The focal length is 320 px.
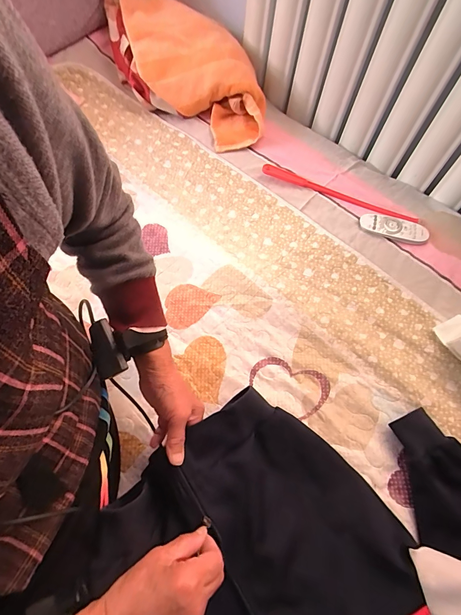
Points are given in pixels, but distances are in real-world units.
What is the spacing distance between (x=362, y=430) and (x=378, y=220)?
1.347ft

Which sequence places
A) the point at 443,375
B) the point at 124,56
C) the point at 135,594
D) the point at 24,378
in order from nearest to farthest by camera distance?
the point at 24,378, the point at 135,594, the point at 443,375, the point at 124,56

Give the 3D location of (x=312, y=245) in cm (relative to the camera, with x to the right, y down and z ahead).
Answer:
(16.1, -12.1, 63.4)

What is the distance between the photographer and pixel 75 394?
1.154 feet

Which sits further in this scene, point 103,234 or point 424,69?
point 424,69

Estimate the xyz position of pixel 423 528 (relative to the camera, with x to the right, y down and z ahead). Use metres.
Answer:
(0.264, 0.301, 0.438)

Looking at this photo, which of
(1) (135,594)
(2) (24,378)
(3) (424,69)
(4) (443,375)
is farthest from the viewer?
(3) (424,69)

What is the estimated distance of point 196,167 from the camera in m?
0.720

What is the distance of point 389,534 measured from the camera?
41.6cm

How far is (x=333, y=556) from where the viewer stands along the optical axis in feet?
1.331

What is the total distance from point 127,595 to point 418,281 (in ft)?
2.074

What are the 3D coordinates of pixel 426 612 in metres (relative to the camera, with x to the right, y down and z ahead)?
(0.230, 0.358, 0.377)

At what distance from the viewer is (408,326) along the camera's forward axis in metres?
0.571

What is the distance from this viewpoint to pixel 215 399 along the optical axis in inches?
20.48

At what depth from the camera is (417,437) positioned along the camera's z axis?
18.46 inches

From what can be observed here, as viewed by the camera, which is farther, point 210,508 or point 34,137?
point 210,508

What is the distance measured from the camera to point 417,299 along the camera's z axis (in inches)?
23.35

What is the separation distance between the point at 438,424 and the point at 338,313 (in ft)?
0.745

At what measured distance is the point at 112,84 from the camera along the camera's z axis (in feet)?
2.756

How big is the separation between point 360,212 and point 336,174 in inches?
4.24

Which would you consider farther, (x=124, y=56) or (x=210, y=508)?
(x=124, y=56)

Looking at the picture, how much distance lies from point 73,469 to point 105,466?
2.72 inches

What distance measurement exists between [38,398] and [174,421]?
18.5 cm
